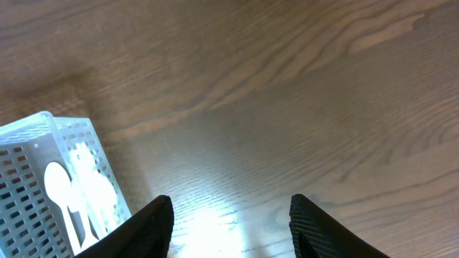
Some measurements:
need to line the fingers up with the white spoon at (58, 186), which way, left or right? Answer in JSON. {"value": "left"}
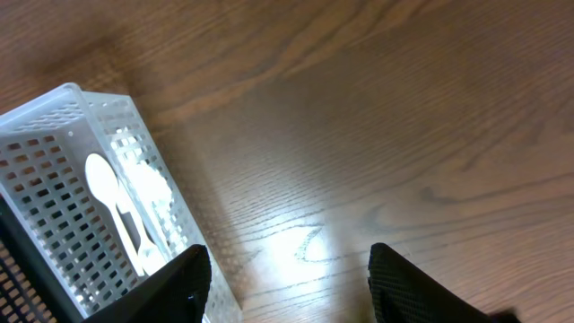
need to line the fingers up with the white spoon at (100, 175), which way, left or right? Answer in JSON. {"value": "left"}
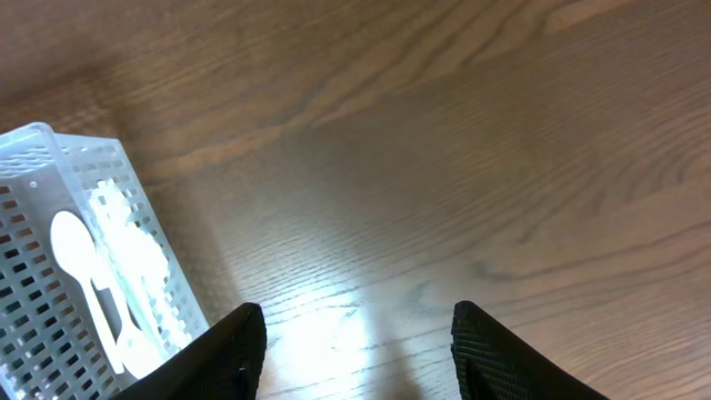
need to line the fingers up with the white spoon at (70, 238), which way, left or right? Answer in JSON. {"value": "left"}
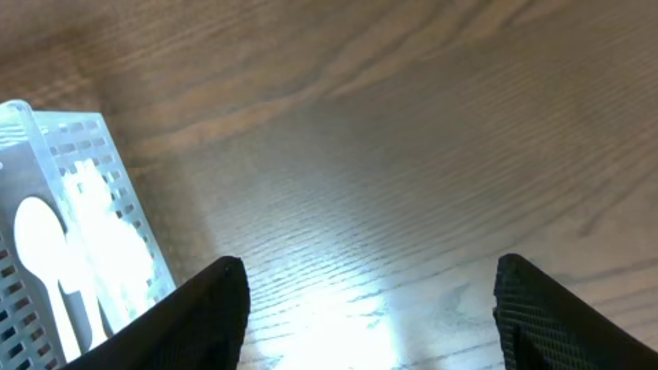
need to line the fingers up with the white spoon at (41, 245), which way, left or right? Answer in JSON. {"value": "left"}
